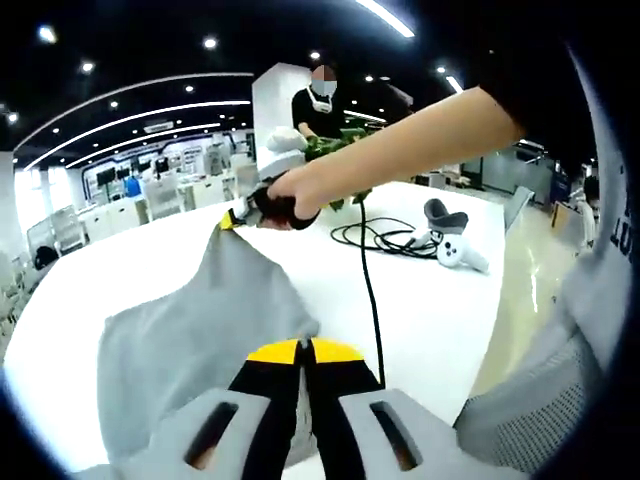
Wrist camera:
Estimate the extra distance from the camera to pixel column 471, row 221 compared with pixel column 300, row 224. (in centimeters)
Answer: 41.2
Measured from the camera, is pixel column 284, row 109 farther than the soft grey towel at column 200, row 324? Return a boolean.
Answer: true
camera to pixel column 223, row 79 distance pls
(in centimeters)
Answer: 320.8
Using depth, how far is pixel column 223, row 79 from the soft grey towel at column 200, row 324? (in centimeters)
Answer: 497.4
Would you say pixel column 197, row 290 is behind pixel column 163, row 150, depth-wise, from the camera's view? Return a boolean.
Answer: false
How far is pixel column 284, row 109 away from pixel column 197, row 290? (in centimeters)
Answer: 348.4
